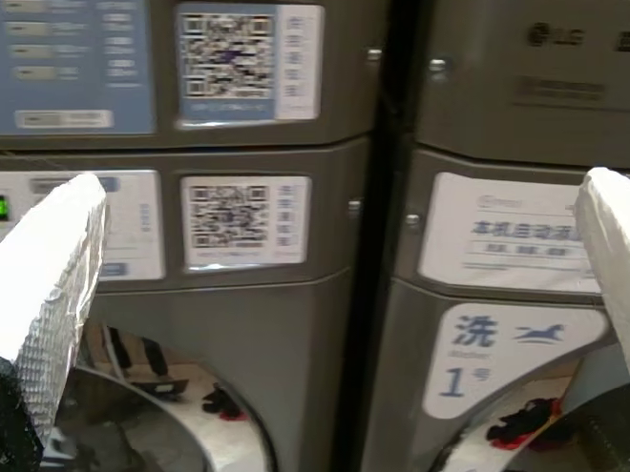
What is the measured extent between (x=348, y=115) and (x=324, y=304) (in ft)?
0.610

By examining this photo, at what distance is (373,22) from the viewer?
0.453 meters

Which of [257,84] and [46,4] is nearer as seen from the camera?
[46,4]

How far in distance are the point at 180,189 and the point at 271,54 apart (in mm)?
128

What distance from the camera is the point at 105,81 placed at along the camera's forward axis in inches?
16.74

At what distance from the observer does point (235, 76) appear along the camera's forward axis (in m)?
0.443

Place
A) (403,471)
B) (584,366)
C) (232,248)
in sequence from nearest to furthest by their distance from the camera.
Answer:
(232,248) → (584,366) → (403,471)

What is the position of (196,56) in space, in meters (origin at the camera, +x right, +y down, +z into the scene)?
(-0.084, -0.127, 0.431)

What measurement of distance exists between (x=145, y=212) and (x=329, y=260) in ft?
0.546

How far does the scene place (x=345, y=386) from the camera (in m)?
0.689

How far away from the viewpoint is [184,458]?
2.216 feet

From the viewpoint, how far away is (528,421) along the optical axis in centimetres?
65.0

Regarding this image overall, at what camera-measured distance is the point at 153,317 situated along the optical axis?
0.551 metres

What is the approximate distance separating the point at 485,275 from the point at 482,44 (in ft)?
0.657

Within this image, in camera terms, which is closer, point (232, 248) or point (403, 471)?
point (232, 248)

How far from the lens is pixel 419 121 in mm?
491

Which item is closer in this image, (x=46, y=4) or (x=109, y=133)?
(x=46, y=4)

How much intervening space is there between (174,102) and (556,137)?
0.937 ft

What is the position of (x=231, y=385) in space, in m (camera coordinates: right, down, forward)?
(-0.083, 0.147, 0.615)

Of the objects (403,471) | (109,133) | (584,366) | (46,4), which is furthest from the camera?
(403,471)

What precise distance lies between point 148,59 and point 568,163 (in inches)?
12.73

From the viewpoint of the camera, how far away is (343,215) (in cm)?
53.7

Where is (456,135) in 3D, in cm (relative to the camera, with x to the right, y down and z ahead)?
(10.8, -7.8, 48.0)
